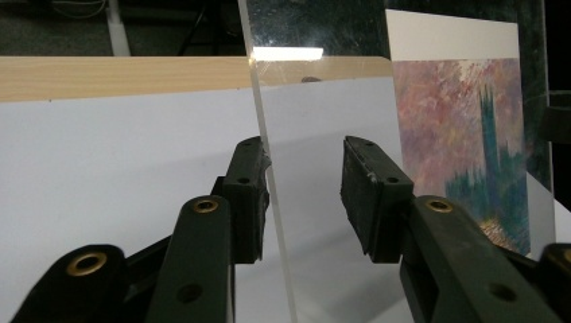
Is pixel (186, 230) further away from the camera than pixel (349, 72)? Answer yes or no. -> no
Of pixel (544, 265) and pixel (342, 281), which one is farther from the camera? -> Pixel (342, 281), by depth.
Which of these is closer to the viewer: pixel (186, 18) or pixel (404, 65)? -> Pixel (404, 65).
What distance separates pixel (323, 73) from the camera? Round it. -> It's about 4in away.
